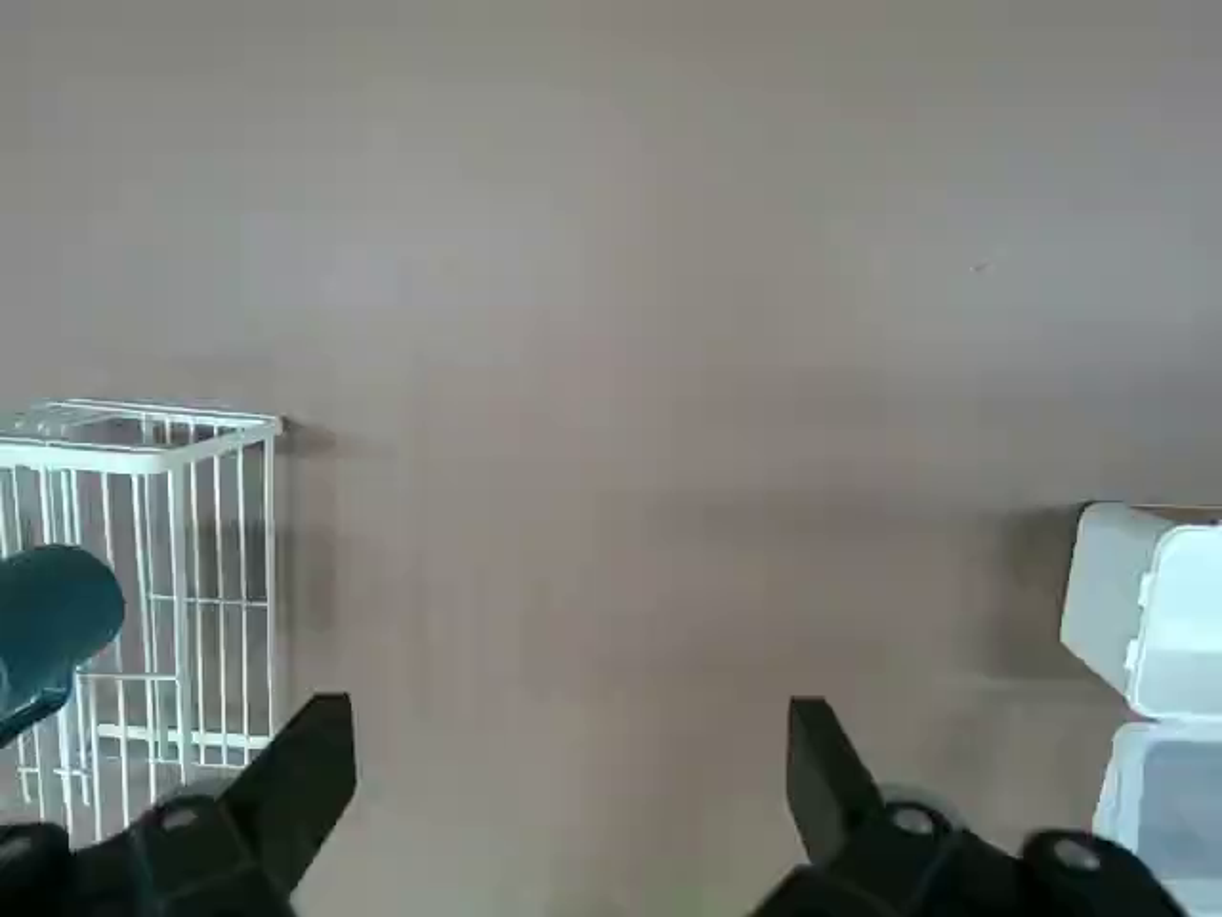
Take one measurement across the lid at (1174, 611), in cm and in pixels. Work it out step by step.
Real span: about 13.5 cm
Opposite edges: (1174, 530), (1174, 719)
Span in pixels = 719 - 530 = 189 px
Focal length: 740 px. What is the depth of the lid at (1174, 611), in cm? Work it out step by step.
Distance from the camera = focal length * real span / span in pixels = 740 * 13.5 / 189 = 52.9 cm
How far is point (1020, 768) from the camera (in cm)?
67.3
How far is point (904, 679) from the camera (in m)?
0.657
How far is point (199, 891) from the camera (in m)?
0.077
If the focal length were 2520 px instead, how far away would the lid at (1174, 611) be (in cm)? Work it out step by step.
Distance from the camera = focal length * real span / span in pixels = 2520 * 13.5 / 189 = 180.0 cm
